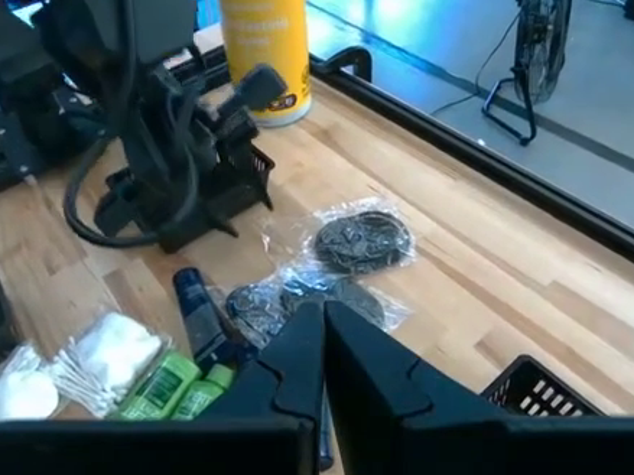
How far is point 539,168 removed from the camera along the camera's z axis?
6.092ft

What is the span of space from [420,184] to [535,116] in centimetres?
178.6

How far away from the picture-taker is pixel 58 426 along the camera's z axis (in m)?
0.03

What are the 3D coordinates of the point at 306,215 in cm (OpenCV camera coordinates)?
(-1.2, -2.4, 52.4)

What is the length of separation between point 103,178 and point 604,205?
1.71 meters

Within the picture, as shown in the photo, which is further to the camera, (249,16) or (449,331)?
(249,16)

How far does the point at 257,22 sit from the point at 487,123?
174.5 centimetres

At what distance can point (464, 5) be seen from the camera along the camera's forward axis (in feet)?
9.29

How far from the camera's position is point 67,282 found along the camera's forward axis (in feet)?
1.56

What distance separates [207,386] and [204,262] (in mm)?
151

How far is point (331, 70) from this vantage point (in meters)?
0.69

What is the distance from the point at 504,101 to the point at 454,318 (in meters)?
1.97

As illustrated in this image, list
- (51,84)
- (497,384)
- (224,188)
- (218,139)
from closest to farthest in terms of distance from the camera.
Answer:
1. (497,384)
2. (218,139)
3. (224,188)
4. (51,84)

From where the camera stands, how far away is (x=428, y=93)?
2.24 meters

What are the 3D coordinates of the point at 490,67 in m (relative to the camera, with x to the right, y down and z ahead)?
(0.846, -0.838, 2.356)

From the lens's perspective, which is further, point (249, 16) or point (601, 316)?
point (249, 16)

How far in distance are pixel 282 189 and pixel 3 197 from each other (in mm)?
360

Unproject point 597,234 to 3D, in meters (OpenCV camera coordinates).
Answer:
(0.278, -0.003, 0.484)

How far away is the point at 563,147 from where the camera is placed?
1.93 m

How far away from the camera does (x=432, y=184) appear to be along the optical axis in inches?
21.73

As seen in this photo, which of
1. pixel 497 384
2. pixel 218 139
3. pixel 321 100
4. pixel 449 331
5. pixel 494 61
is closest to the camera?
pixel 497 384

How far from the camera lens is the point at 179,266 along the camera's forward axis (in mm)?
484

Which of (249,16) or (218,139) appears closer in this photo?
(218,139)
